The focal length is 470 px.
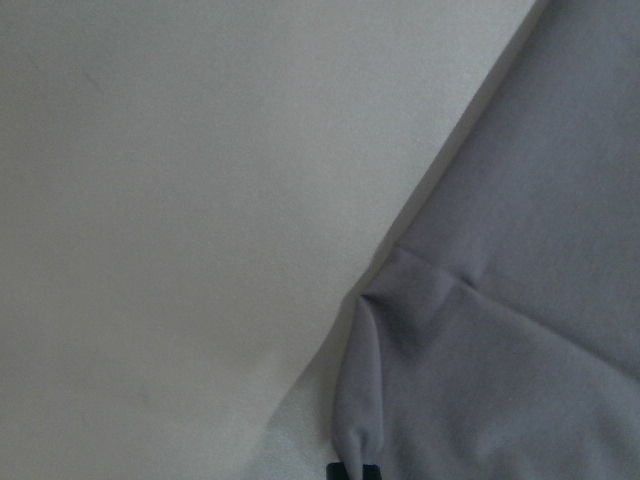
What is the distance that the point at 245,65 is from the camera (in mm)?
171

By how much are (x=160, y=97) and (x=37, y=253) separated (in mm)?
70

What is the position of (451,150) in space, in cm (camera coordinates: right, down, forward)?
(5.1, -3.6, 18.1)

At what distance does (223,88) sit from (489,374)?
0.147 meters

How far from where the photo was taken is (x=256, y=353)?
17.3 cm

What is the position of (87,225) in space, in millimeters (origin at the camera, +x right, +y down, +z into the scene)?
(-82, -6, 164)

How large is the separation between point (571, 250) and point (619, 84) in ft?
0.232

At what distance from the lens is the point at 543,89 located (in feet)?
0.603

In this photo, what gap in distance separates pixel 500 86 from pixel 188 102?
0.395 ft

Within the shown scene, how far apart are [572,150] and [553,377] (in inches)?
3.54

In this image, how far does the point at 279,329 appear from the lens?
17.4 centimetres

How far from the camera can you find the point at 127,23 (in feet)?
0.543

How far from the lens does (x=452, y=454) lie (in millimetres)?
174

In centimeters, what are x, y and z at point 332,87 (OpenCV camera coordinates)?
(0.5, -5.8, 17.5)

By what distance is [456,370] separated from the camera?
17.8 centimetres

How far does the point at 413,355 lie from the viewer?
0.177 meters

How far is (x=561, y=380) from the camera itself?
17.9cm

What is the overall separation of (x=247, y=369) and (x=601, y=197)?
0.511 feet
